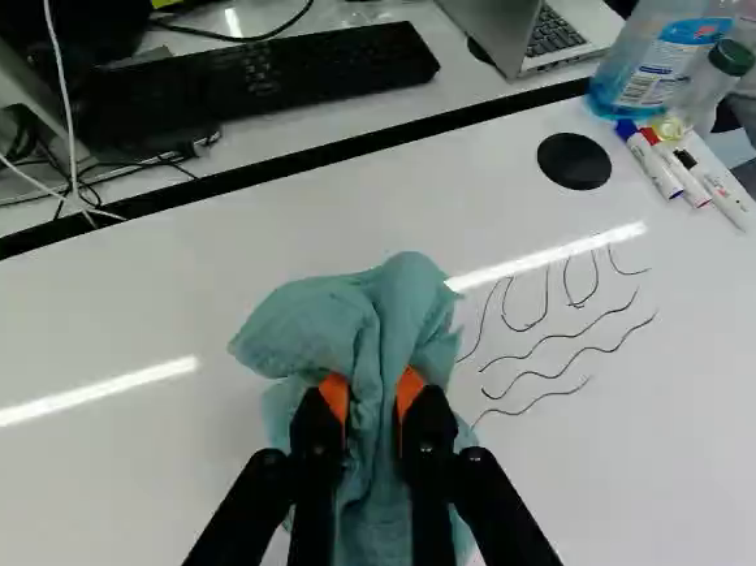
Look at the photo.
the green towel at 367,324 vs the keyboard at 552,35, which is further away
the keyboard
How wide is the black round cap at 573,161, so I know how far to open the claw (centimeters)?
9.1 cm
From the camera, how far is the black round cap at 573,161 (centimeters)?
37.5 cm
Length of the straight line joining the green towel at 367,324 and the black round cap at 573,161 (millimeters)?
387 mm
